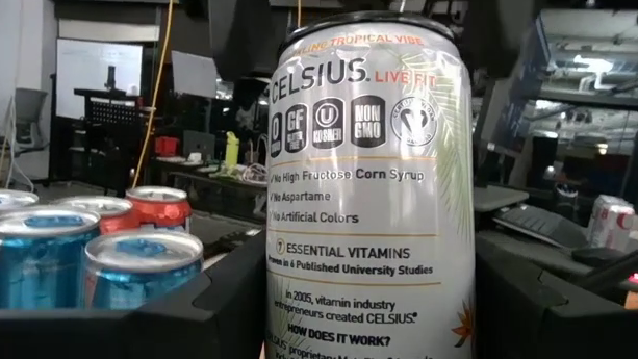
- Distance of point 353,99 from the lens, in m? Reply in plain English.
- It's roughly 0.08 m from the lens.
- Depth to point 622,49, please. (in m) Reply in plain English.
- About 2.95 m from the camera.
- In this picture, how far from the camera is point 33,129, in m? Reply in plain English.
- Roughly 3.35 m.
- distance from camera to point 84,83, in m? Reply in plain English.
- Somewhere near 3.31 m.
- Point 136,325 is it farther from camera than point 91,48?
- No
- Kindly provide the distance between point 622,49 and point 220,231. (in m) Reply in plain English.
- I get 3.95 m.
